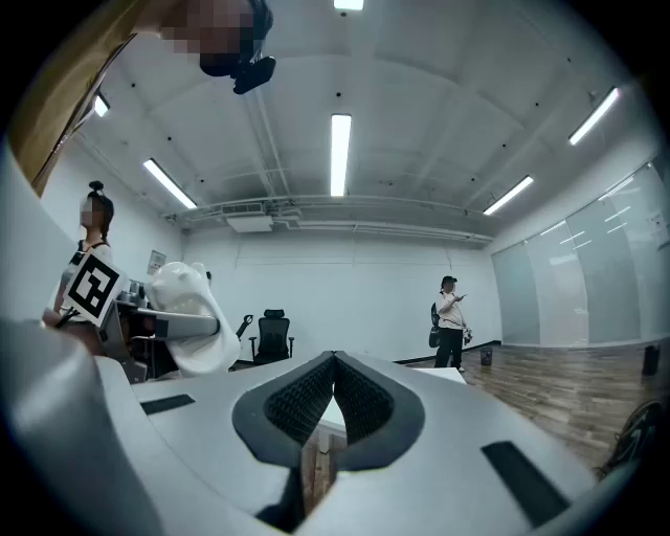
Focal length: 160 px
Operator: Checking: how far is the spot at (235, 249) from my camera right now?
Robot: 3.32 m
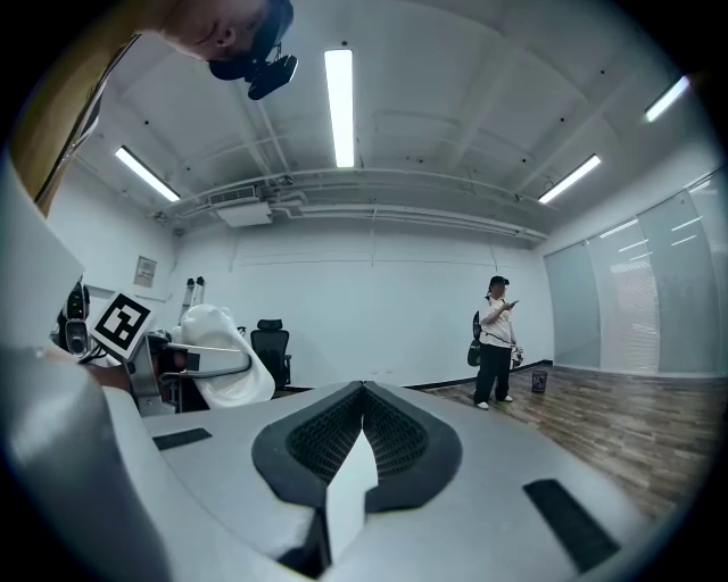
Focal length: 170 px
Operator: Checking: how far is the spot at (295, 233) from my camera right now?
Robot: 2.87 m
